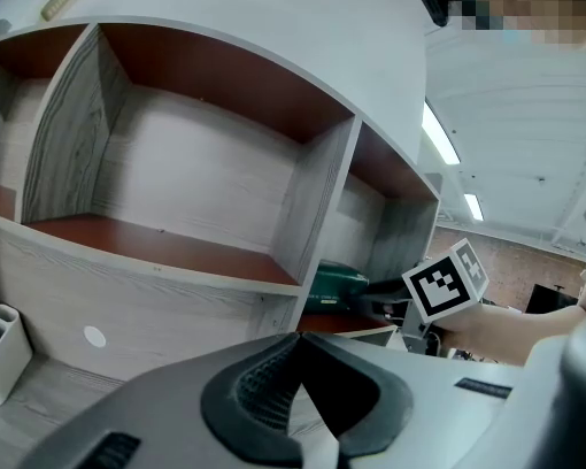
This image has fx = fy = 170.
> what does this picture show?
it's a wide-angle view from a gripper facing a mostly empty shelf, while someone's arm reaches toward a dark green object on the right.
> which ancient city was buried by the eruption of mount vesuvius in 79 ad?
pompeii was buried by that eruption.
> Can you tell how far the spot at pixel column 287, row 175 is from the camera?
29.0 cm.
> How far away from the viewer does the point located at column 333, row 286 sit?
26.3 cm.
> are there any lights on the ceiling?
yes, there are bright strip lights on the ceiling.
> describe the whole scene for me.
a shelving unit with grey wood-look panels and reddish-brown surfaces fills much of the view, and most of its visible compartments look empty. on the right, an arm reaches in with a dark tool that has a black and white marker cube on it, next to a dark green object in a compartment. dark gripper jaws sit at the bottom, and a room with ceiling lights and a brick-like wall is in the background.
